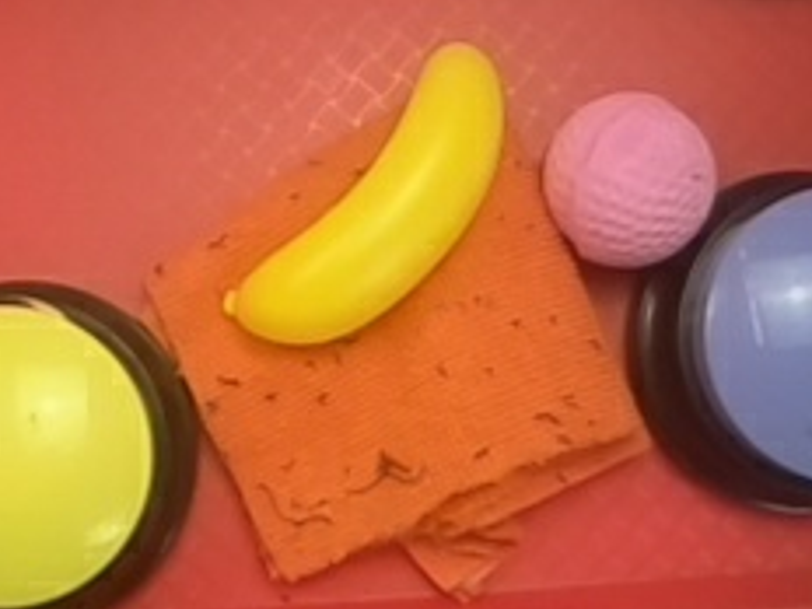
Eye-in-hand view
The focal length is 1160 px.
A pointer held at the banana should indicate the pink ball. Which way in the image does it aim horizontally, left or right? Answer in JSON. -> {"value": "right"}
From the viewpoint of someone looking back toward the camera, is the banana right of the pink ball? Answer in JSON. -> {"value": "yes"}
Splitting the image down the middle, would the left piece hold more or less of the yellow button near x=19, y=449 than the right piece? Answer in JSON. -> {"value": "more"}
